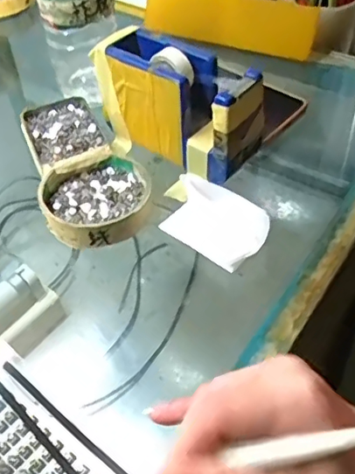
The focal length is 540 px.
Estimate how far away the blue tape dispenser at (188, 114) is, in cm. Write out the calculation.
Endpoints: (91, 61), (265, 120)
Physical span ≈ 14.6 cm
Span in pixels = √((265 - 91)² + (120 - 61)²) = 184 px
Depth = focal length · physical span / span in pixels = 540 · 14.6 / 184 = 42.8 cm
